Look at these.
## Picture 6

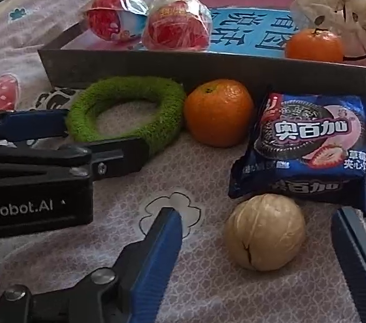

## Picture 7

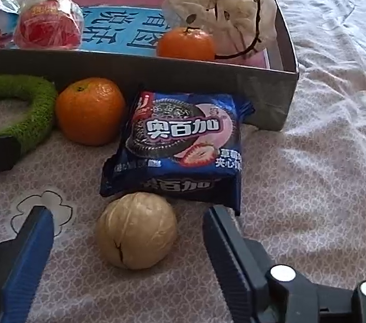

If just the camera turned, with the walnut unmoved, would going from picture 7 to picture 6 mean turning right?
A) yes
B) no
B

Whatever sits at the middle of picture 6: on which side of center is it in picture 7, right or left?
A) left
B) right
A

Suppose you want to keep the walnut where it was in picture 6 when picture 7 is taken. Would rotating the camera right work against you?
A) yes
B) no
A

